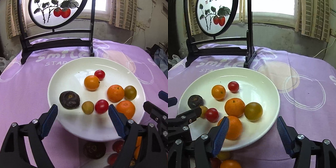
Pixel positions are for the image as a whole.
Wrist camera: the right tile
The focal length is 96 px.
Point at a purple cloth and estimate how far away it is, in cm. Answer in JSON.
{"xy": [322, 120], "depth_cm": 18.9}
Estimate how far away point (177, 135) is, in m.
0.073
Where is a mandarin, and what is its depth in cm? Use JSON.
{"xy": [234, 107], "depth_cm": 18.8}
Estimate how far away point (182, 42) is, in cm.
103.5
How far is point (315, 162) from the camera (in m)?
0.125
